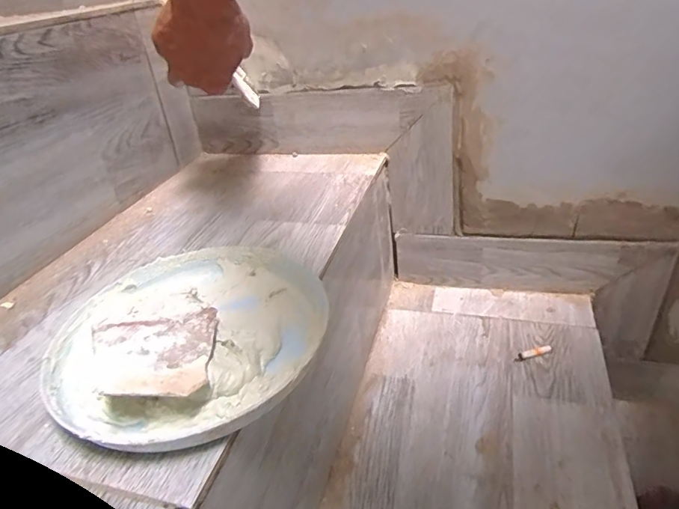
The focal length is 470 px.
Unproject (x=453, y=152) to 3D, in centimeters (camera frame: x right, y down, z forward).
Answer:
(13.7, -12.3, 56.2)

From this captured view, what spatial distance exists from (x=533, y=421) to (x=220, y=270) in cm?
34.4

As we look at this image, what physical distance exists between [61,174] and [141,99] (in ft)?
0.463

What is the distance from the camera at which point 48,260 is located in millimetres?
441

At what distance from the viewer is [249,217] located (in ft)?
1.571

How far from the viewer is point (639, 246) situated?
563mm

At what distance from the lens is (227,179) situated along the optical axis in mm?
579

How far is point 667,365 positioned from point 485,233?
33.3 centimetres

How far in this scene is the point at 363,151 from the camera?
1.941ft

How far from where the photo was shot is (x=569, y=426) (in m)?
0.463

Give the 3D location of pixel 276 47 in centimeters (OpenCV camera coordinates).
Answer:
(-7.4, -24.3, 54.8)

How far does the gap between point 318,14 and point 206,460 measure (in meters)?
0.467

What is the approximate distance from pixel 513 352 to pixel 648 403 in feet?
0.918

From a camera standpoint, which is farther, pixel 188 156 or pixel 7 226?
pixel 188 156

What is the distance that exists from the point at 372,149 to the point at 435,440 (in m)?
0.344

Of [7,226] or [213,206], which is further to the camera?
[213,206]

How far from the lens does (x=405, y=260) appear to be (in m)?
0.663

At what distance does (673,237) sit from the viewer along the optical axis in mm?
550

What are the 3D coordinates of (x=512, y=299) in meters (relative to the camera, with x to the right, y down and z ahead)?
(0.234, 0.060, 0.632)

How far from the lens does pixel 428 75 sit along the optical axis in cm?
52.4

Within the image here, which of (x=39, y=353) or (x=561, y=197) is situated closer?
(x=39, y=353)

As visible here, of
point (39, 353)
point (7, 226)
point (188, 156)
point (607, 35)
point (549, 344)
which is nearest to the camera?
point (39, 353)

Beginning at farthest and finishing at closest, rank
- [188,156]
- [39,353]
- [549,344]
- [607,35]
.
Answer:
1. [188,156]
2. [549,344]
3. [607,35]
4. [39,353]
